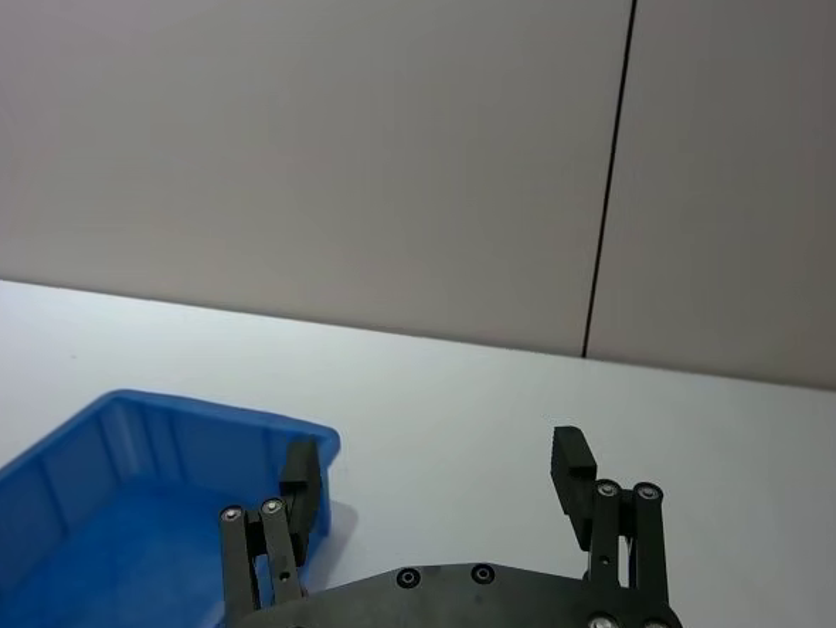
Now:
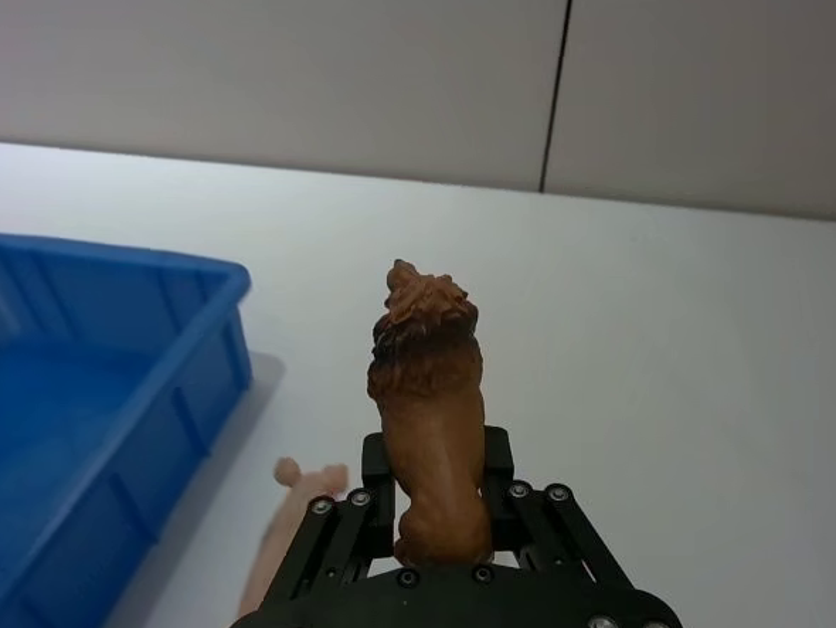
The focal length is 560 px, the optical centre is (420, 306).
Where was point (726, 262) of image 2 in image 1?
[758, 431]
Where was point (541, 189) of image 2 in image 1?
[584, 355]
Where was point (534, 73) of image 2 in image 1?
[576, 259]
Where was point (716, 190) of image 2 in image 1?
[745, 361]
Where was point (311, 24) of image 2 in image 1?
[389, 217]
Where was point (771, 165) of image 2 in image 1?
[794, 341]
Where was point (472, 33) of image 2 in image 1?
[523, 228]
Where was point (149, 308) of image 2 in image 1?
[252, 460]
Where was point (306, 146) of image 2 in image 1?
[377, 311]
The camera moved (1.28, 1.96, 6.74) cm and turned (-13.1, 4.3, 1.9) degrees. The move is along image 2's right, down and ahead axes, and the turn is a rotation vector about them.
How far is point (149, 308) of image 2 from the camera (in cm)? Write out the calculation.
Match in image 1: (252, 460)
Lens distortion: small
Without the rotation = (252, 460) rotated by (13.1, -4.3, -1.9) degrees = (215, 336)
Parallax in x = 215 - 149 = 66 px
Pixels from centre = 215 - 420 = -205 px
Depth = (focal length × move right - pixels from centre × move ahead) / parallax = (560 × 1.28 - (-205) × 6.74) / 66 = (716.8 - (-1381.7)) / 66 = 2098.5 / 66 = 31.8 cm
